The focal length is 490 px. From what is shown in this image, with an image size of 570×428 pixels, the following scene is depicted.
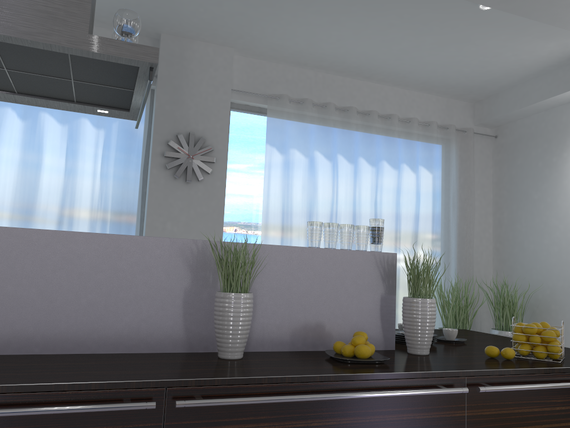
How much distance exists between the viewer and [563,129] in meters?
5.54

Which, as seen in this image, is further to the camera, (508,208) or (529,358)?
(508,208)

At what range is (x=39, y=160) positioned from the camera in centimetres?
454

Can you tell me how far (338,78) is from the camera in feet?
19.0

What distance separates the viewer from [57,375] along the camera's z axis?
144cm

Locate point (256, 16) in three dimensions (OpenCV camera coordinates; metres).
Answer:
(-0.26, -1.81, 4.53)

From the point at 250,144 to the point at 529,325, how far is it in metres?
3.79

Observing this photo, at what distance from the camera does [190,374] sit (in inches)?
61.1

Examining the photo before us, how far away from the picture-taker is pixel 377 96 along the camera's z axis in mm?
5967

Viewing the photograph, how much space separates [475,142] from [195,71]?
371cm

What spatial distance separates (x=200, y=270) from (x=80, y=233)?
1.55ft

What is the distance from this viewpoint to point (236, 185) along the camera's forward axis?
5367mm

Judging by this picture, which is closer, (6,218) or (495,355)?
(495,355)

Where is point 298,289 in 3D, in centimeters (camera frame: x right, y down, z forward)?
(6, 33, 214)

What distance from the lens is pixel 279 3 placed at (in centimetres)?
429

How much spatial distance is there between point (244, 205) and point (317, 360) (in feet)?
11.7

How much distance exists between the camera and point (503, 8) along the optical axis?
12.0 ft

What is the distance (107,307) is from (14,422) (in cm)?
58

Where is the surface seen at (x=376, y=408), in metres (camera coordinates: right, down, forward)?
(0.31, 0.67, 1.70)

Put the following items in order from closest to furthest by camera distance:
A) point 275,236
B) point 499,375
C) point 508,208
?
point 499,375, point 275,236, point 508,208

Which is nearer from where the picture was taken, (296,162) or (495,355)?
(495,355)

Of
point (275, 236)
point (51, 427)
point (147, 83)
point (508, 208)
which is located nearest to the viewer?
point (51, 427)

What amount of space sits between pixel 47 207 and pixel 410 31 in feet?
12.3
